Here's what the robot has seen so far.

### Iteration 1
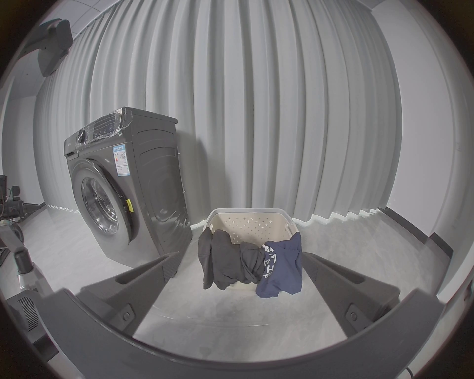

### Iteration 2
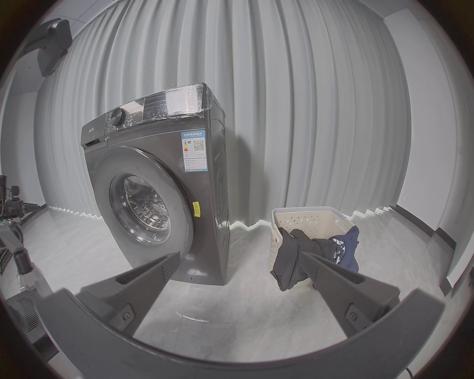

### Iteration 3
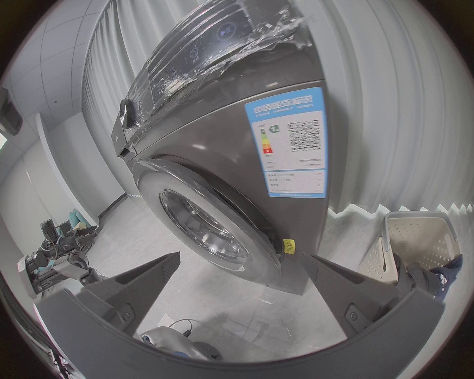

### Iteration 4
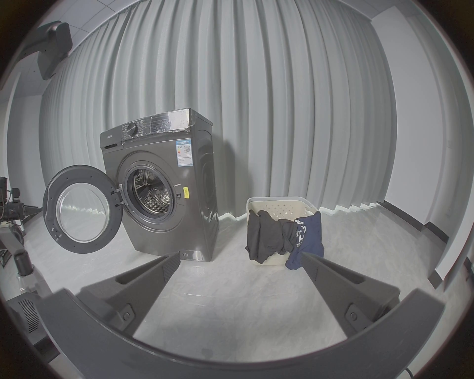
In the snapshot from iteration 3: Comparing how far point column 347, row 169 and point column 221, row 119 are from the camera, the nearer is point column 221, row 119.
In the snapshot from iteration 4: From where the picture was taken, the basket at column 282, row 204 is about 81.1 cm away.
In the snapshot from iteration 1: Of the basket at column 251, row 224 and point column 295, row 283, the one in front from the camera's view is point column 295, row 283.
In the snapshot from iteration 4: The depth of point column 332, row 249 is 74.1 cm.
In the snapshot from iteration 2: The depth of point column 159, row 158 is 33.3 cm.
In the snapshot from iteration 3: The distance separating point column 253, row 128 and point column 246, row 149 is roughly 2.6 cm.
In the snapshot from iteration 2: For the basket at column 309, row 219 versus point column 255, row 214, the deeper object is point column 255, row 214.
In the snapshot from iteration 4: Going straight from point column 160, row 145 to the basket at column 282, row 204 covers 75.7 cm.
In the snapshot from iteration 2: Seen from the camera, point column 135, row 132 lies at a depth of 30.0 cm.
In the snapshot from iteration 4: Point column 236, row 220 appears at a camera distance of 118.3 cm.
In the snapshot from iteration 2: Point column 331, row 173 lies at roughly 90.2 cm from the camera.
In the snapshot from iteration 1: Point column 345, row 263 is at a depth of 60.5 cm.
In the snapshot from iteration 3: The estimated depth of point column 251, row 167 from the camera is 14.6 cm.
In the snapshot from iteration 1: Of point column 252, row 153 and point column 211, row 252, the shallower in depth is point column 211, row 252.
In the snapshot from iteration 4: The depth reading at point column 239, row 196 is 113.3 cm.
